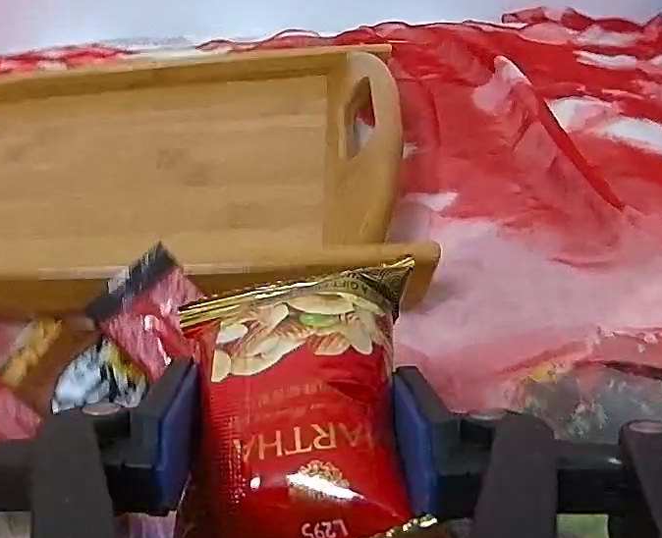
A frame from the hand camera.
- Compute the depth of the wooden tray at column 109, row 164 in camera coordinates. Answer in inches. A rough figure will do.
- The depth is 15 in.
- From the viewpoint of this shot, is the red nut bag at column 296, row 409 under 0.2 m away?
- Yes.
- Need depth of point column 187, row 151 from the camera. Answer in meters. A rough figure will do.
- Roughly 0.38 m.
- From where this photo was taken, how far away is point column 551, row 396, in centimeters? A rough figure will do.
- It's about 23 cm away.
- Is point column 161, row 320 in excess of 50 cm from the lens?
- No.
